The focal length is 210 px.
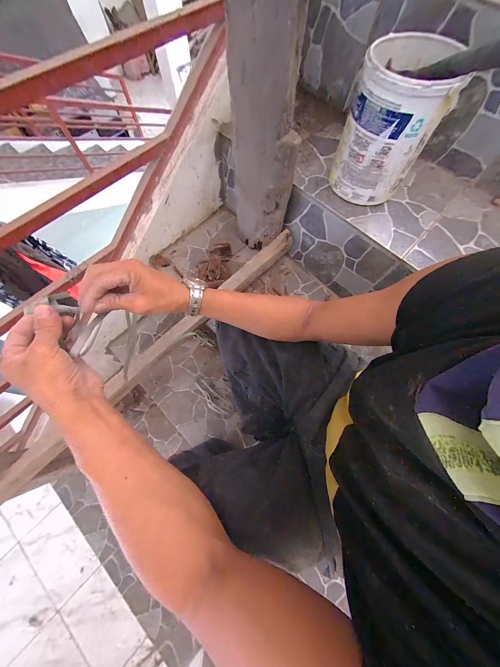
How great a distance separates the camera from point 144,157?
53.1 centimetres

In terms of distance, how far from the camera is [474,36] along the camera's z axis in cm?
39.5

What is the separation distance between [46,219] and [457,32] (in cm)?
93.4

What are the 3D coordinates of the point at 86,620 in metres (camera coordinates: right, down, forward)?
(-0.832, 1.463, 1.086)

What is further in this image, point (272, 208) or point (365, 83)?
point (272, 208)

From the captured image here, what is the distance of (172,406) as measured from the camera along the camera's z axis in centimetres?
77.3

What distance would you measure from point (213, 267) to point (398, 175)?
1.663 ft

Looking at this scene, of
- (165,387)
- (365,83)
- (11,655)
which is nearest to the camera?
(365,83)

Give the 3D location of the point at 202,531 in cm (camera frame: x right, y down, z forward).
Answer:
(-5.2, 21.5, 23.2)

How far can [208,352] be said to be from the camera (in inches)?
32.72

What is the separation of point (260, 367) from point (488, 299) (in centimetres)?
34.3

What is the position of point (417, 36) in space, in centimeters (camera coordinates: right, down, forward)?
(29.1, -51.5, 37.0)

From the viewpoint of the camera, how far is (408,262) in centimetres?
46.8

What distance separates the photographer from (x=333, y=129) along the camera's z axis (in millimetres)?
586

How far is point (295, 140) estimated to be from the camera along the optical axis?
0.412 meters

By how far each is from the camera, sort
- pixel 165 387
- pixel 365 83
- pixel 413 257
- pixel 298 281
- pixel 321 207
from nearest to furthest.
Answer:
pixel 365 83
pixel 413 257
pixel 321 207
pixel 298 281
pixel 165 387

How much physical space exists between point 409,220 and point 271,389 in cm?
51.3

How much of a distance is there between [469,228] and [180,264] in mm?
776

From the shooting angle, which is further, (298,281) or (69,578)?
(69,578)

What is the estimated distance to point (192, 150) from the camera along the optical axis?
0.577 m

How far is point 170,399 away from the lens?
77.8cm

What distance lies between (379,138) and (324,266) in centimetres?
29.7

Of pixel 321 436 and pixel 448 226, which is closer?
pixel 321 436
